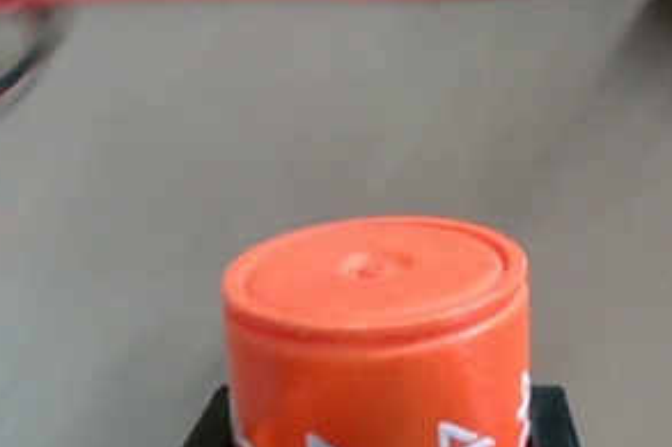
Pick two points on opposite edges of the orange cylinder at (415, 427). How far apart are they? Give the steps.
Physical size ≈ 4.2 cm
Edges: (235, 427), (526, 427)
Apparent size = 526 − 235 = 291 px
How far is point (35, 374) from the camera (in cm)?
26.8
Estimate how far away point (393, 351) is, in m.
0.115
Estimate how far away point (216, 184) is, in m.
0.266
